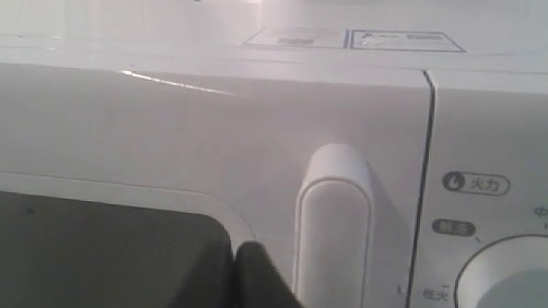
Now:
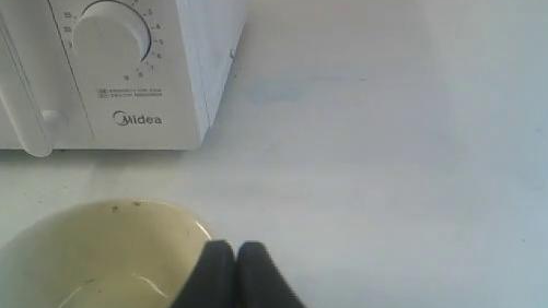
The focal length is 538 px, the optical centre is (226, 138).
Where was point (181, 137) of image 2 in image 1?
out of view
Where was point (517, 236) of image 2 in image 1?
out of view
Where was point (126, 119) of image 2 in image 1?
out of view
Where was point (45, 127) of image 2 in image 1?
out of view
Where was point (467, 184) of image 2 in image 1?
out of view
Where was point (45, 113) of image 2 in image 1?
out of view
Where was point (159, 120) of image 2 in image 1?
out of view
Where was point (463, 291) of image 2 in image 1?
out of view
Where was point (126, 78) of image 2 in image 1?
out of view
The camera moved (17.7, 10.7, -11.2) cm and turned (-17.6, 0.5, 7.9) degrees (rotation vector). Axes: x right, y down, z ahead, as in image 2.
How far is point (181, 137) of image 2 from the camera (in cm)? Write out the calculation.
Same point in image 1: out of view, so can't triangulate
Estimated depth: about 37.4 cm
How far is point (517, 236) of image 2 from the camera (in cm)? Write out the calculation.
Same point in image 1: out of view, so can't triangulate
Estimated depth: about 30.2 cm
